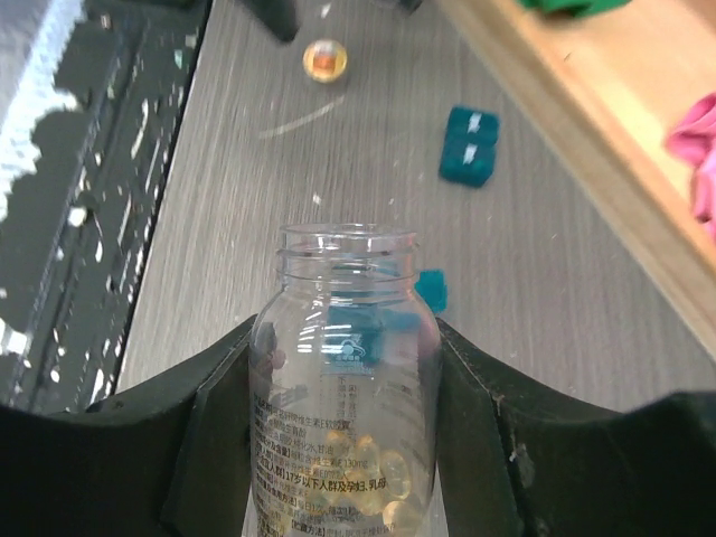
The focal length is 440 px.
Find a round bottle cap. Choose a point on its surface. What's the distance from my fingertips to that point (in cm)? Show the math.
Where the fingertips would meet: at (345, 326), depth ≈ 14.9 cm
Round bottle cap: at (324, 56), depth ≈ 36.2 cm
Ahead = object depth - fingertip depth = 36.2 - 14.9 = 21.3 cm
Right of the fingertips ≈ -2.0 cm
Down from the fingertips ≈ -19.8 cm
Straight-line distance = √(ahead² + right² + down²) = √(21.3² + (-2.0)² + (-19.8)²) = 29.2 cm
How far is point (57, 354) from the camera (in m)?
0.291
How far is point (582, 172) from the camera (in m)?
0.352
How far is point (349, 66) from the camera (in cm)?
37.9
